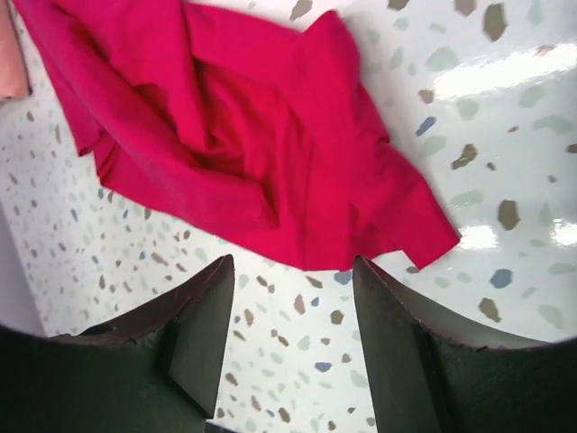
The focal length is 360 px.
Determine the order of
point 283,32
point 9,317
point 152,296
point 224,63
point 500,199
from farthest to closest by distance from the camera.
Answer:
point 9,317, point 152,296, point 224,63, point 283,32, point 500,199

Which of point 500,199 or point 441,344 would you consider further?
point 500,199

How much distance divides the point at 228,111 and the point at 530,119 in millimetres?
227

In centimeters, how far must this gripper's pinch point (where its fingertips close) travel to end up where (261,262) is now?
20.9

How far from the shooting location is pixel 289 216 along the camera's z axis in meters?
0.31

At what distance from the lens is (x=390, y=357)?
9.2 cm

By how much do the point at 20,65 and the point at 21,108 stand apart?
0.07m

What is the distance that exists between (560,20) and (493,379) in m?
0.23

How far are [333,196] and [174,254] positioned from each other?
228 millimetres

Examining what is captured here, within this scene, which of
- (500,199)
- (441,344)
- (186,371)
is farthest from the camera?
(500,199)

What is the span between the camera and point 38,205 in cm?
57.5

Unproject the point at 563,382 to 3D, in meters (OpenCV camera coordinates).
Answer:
(0.029, 0.017, 0.037)

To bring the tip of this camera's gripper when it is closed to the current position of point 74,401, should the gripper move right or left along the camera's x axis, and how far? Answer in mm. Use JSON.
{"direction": "left", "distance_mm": 29}

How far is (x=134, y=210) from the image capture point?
0.44 m

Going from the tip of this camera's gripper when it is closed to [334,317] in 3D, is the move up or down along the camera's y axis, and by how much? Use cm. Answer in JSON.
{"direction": "down", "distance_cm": 7.0}

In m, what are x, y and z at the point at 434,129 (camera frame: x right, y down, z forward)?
(0.095, -0.063, 0.241)

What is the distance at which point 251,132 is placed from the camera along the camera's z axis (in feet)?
1.00

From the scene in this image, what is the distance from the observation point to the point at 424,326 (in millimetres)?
77

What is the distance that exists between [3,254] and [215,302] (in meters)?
0.77

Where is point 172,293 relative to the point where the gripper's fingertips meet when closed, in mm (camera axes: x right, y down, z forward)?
(-34, 2, -49)

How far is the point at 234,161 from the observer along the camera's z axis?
0.32 meters

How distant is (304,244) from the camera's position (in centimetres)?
31.5

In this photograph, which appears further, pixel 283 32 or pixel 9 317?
pixel 9 317

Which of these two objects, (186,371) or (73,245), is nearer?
(186,371)

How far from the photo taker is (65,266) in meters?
0.58

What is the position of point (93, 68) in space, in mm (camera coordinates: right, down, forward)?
(-196, -149, 340)

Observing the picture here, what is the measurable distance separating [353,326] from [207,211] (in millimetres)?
171
